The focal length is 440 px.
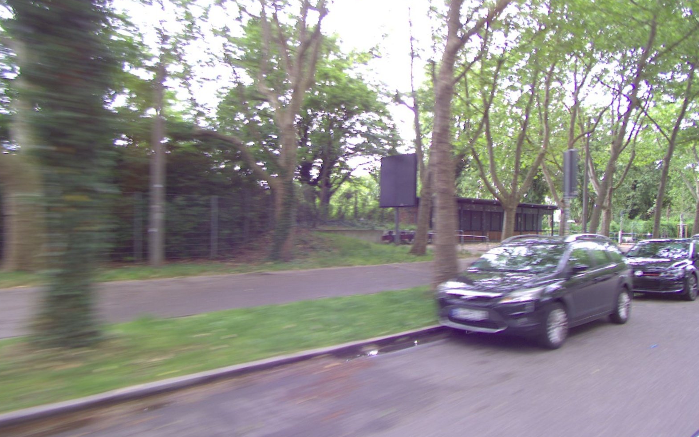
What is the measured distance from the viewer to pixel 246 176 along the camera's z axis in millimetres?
19865

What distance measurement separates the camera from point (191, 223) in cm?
1491

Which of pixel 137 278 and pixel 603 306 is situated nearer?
pixel 603 306

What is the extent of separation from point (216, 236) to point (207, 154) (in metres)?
5.53

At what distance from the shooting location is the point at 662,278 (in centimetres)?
1037

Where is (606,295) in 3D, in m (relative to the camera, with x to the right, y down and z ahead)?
(4.09, 1.19, 7.08)

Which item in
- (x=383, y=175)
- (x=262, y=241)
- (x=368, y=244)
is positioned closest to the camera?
(x=262, y=241)

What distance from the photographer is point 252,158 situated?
49.1 feet

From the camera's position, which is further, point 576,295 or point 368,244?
point 368,244

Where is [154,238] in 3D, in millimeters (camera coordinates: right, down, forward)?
(-5530, 540, 12393)

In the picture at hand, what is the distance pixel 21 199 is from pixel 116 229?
9.54m

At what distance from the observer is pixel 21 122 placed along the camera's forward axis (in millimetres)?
4462

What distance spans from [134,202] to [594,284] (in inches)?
498

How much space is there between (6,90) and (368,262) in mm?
12498

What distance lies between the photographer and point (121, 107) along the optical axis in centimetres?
499

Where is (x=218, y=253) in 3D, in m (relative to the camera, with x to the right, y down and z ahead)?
(-4.75, 1.23, 15.84)

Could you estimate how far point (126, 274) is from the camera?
1103 cm

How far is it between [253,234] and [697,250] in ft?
49.0

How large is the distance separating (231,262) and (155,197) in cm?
348

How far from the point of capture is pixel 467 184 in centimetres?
4416

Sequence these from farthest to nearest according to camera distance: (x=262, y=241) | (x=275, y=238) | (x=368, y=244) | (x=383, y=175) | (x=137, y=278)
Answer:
1. (x=383, y=175)
2. (x=368, y=244)
3. (x=262, y=241)
4. (x=275, y=238)
5. (x=137, y=278)

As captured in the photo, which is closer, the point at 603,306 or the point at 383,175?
the point at 603,306

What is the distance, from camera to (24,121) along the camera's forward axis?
4.52 metres
